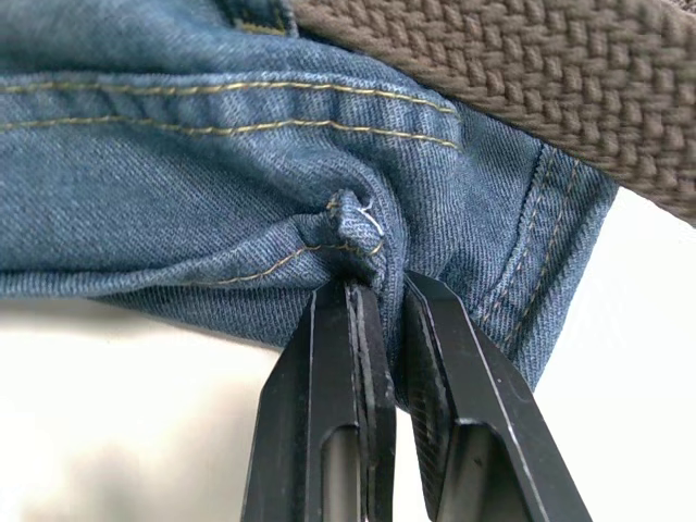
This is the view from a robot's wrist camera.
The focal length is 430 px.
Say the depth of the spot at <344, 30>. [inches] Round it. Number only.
3
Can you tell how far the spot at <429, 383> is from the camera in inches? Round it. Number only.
3
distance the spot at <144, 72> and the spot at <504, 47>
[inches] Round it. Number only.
3
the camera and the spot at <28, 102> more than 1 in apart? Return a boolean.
True
